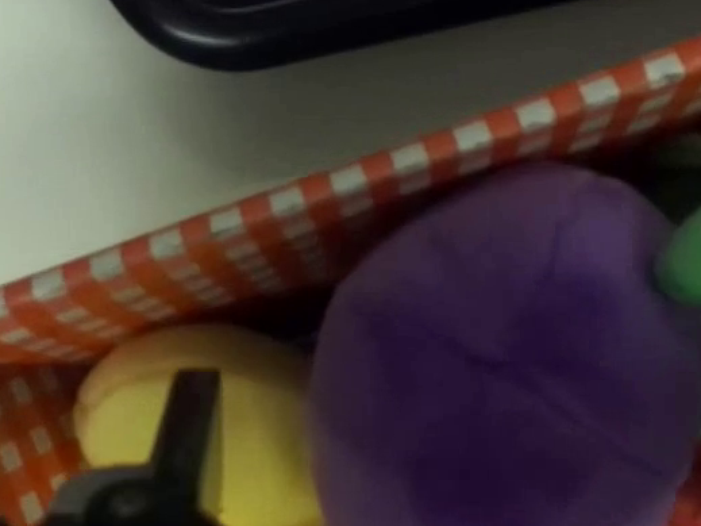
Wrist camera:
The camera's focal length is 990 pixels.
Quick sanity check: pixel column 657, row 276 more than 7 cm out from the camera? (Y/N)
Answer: Y
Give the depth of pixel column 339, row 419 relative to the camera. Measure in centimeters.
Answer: 15.7 cm.
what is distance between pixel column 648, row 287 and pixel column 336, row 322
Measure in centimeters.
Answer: 4.9 cm
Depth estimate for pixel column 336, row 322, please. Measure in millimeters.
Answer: About 163 mm from the camera.
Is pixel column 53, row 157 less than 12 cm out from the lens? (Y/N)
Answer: N
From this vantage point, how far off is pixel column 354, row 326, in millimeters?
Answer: Roughly 160 mm from the viewpoint.
